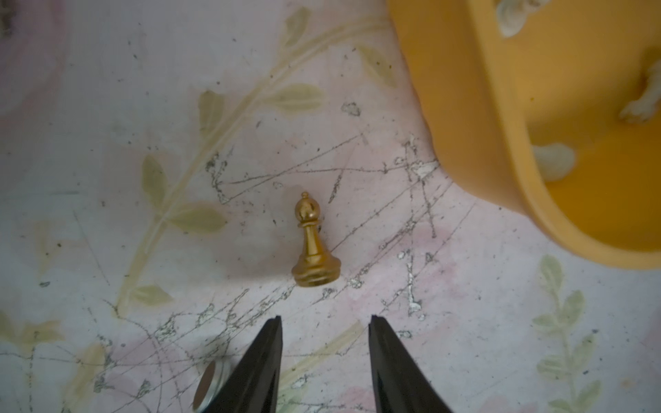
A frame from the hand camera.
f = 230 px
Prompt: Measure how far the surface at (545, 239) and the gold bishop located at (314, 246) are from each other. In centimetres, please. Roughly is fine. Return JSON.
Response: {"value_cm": 14}

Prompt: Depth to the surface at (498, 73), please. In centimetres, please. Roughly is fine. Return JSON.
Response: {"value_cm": 6}

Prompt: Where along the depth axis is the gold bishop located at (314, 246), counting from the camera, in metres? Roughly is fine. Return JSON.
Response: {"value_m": 0.12}

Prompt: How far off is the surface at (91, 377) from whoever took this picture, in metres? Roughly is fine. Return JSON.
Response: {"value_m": 0.13}

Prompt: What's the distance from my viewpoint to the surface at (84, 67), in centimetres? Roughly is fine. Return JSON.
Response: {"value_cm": 11}

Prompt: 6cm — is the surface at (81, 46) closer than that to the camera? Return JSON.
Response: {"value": false}

